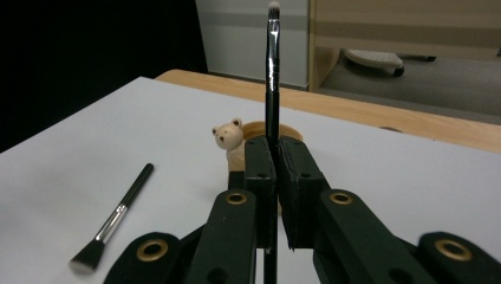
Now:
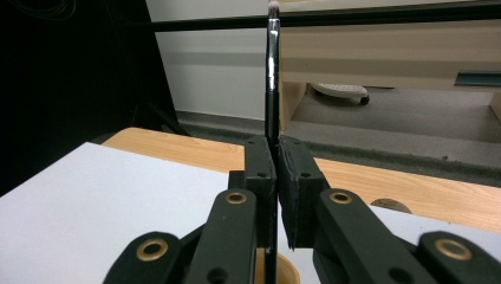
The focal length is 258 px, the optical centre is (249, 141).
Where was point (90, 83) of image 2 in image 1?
[135, 37]
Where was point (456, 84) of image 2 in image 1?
[499, 54]
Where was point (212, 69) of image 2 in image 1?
[246, 31]
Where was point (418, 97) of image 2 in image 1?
[459, 71]
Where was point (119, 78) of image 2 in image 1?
[160, 35]
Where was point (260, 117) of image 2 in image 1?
[290, 80]
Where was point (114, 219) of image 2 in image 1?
[167, 127]
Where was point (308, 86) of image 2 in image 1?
[342, 54]
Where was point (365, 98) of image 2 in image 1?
[400, 70]
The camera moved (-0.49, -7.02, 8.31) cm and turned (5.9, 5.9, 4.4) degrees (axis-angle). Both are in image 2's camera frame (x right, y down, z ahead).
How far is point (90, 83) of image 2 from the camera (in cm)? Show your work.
Same point in image 1: (135, 37)
Lens distortion: small
Without the rotation = (135, 37) rotated by (-5.9, -5.9, -4.4) degrees = (99, 72)
Parallax in y = 72 − 83 = -11 px
Pixels from centre = 72 − 141 = -69 px
Depth = (focal length × move down − pixels from centre × move ahead) / parallax = (258 × (-7.02) − (-69) × 8.31) / (-11) = (-1811.16 − (-573.39)) / (-11) = -1237.77 / (-11) = 112.5 cm
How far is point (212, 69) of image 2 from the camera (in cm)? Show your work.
Same point in image 1: (246, 31)
Lens distortion: small
Without the rotation = (246, 31) rotated by (-5.9, -5.9, -4.4) degrees = (213, 62)
Parallax in y = 62 − 69 = -7 px, too small to triangulate
Depth by eye ≈ 151.6 cm
